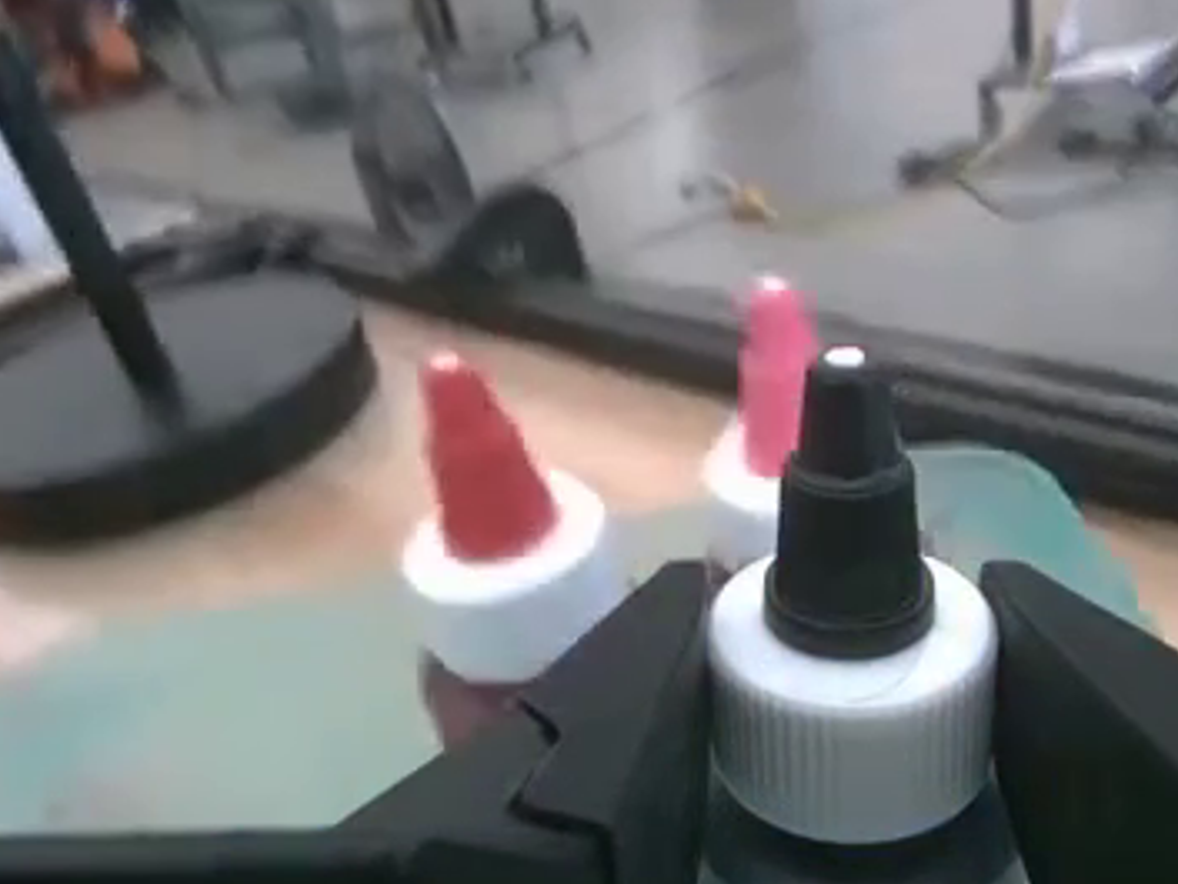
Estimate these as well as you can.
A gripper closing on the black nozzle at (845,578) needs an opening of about 1.1 cm.
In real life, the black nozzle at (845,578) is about 2.6 cm long.
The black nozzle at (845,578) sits 8.9 cm from the camera.
